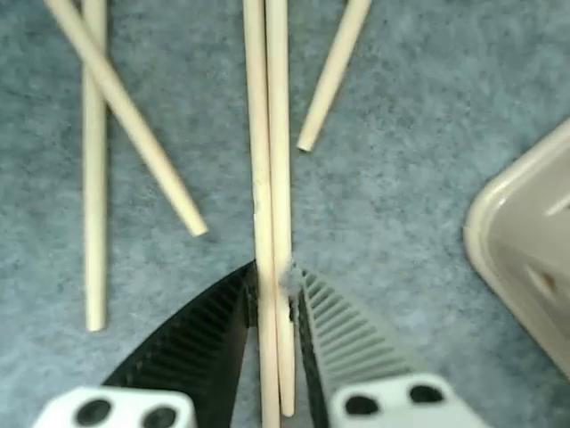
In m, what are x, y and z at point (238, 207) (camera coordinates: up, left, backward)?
(0.002, 0.017, -0.148)

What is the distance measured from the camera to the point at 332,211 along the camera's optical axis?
5.94 inches

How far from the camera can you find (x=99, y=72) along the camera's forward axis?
13.0 centimetres

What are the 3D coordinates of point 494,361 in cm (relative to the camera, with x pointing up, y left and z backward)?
(-6.0, -8.4, -16.2)

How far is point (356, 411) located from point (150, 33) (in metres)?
0.128

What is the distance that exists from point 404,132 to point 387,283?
0.190ft

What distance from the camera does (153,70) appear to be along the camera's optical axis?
138 millimetres

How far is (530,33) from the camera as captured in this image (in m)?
0.134

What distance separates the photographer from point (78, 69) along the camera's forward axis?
13.7 cm

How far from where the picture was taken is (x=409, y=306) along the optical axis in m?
0.158

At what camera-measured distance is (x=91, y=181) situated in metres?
0.142

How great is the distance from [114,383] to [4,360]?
4.44 inches

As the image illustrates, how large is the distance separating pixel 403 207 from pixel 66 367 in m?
0.148

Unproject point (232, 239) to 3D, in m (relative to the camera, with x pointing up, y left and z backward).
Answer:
(-0.010, 0.020, -0.151)

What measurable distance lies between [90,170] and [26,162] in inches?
1.01

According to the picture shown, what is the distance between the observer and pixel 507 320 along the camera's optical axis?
0.158 metres

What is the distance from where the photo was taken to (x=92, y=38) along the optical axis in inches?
5.07

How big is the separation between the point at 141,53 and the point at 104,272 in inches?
3.14
